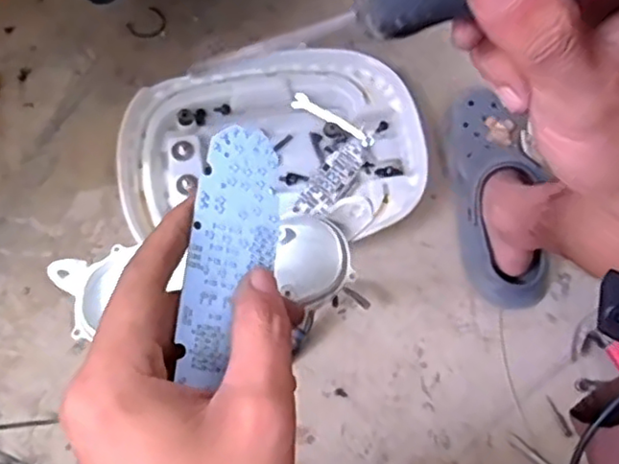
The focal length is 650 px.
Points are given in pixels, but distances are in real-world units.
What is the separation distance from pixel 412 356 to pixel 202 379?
53.4 cm

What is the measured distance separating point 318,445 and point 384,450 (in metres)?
0.071

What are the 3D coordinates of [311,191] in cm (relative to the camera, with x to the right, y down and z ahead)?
(0.2, -4.8, 77.6)

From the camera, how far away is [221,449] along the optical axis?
0.194 metres

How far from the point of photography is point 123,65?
2.792 ft

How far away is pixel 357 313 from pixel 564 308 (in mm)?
234

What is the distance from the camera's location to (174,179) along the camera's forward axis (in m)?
0.773

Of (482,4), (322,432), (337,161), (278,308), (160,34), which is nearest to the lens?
(482,4)

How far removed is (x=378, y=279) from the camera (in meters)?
0.754

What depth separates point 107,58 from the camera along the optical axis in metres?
0.856

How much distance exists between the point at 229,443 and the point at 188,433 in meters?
0.013

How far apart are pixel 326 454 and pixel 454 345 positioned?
18.7cm

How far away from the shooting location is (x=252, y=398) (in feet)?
0.668

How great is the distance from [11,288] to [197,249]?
593 millimetres

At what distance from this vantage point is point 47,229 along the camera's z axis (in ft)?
2.538

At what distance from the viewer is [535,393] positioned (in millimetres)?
725

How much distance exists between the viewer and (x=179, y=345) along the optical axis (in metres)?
0.230

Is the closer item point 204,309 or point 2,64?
point 204,309

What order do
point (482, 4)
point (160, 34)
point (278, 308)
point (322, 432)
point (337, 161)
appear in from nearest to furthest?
point (482, 4) → point (278, 308) → point (322, 432) → point (337, 161) → point (160, 34)

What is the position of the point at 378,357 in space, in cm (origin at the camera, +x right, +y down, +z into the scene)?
(7.8, 14.1, 73.7)

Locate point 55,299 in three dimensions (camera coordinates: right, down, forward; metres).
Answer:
(-0.294, 0.078, 0.752)

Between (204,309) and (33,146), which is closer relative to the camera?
(204,309)

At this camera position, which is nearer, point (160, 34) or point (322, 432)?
point (322, 432)
